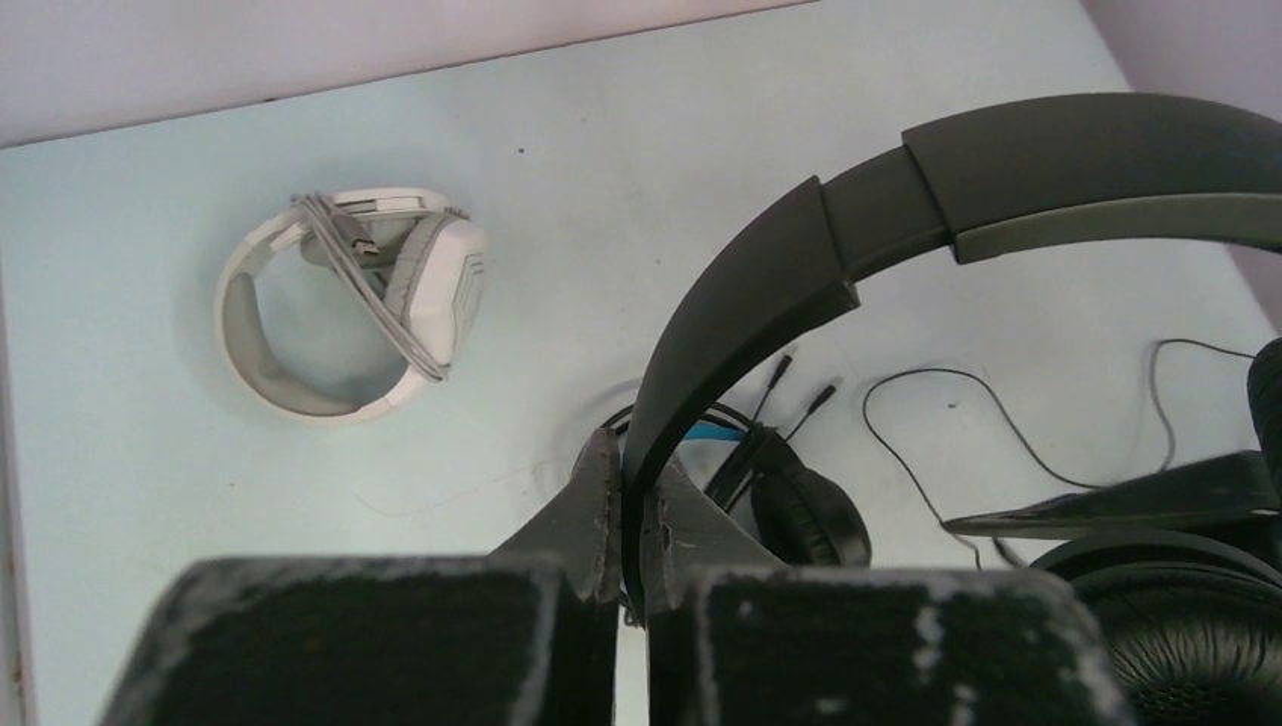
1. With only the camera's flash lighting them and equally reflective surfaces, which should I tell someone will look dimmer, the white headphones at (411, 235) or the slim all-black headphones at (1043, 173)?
the white headphones
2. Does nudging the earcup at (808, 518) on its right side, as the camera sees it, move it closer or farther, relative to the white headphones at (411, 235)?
closer
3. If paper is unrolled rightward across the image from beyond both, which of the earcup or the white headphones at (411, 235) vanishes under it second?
the earcup
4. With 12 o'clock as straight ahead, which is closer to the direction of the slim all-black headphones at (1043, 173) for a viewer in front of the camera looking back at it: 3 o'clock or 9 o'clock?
9 o'clock
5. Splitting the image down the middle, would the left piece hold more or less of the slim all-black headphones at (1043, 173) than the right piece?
less
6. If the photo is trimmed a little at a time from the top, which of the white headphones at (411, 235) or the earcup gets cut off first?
the white headphones
